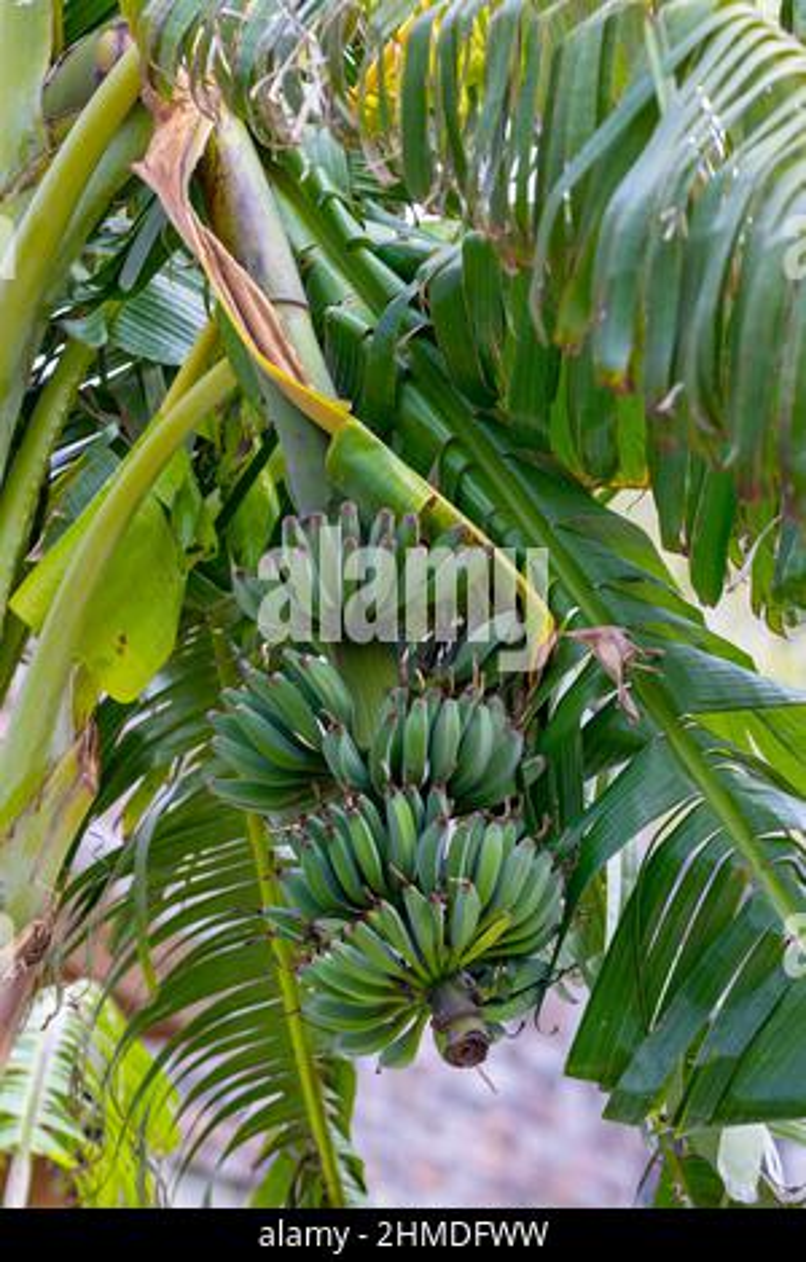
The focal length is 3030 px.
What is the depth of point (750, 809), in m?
3.912
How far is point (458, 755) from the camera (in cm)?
370.4
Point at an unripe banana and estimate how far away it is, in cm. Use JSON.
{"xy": [415, 742], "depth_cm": 365.6}
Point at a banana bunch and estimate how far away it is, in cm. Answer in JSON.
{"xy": [417, 922], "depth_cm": 362.1}
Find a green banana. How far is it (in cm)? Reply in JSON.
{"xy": [425, 927], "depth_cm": 361.6}
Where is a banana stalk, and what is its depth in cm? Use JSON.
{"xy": [278, 283], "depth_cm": 419.4}
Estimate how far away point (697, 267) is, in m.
3.357
